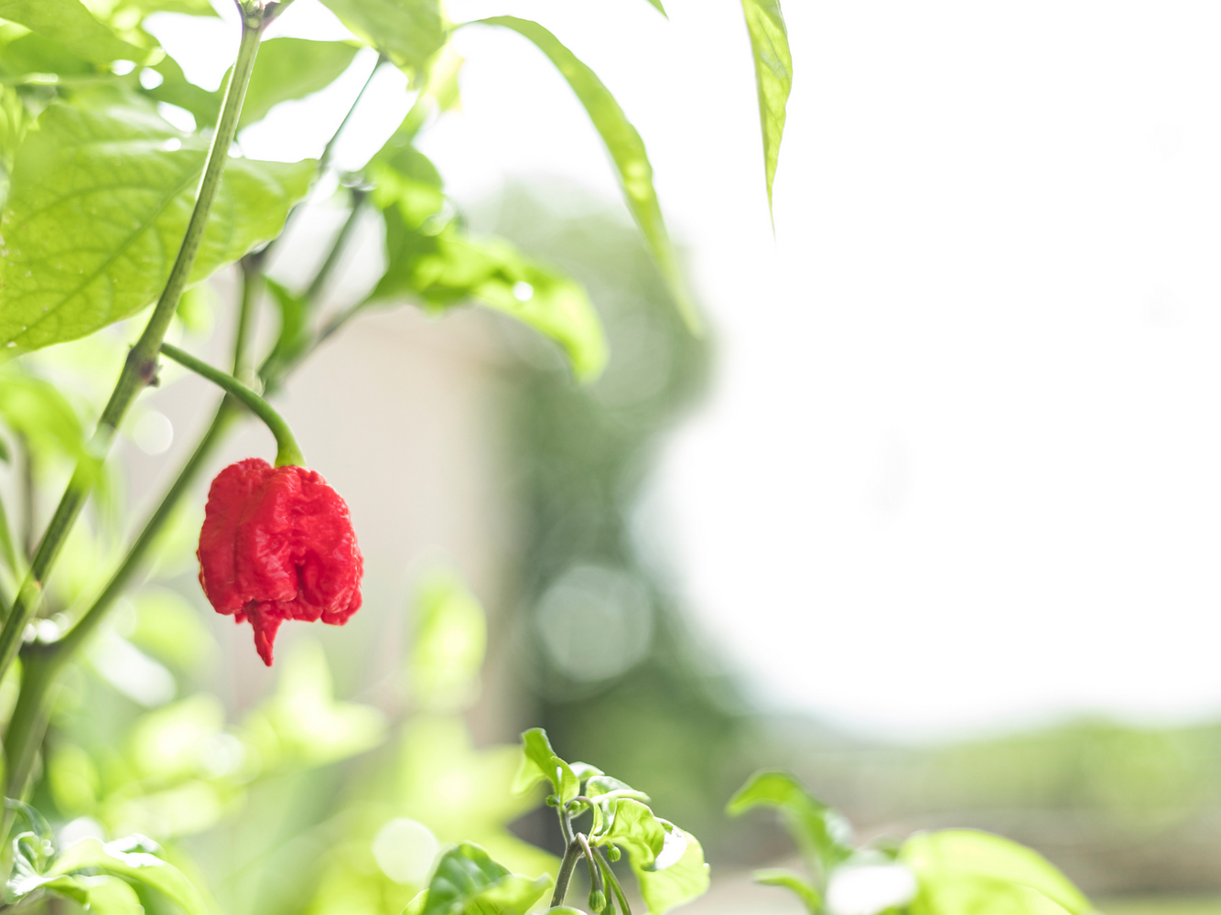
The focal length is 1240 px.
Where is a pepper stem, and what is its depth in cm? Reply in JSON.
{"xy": [246, 400], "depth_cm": 24.1}
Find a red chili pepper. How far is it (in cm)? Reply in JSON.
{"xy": [278, 550], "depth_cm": 25.0}
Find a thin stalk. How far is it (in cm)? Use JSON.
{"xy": [135, 358], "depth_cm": 23.8}
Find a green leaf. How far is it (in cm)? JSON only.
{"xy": [114, 223], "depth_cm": 23.4}
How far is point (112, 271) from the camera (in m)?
0.23
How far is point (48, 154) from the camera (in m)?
0.23
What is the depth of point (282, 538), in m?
0.25
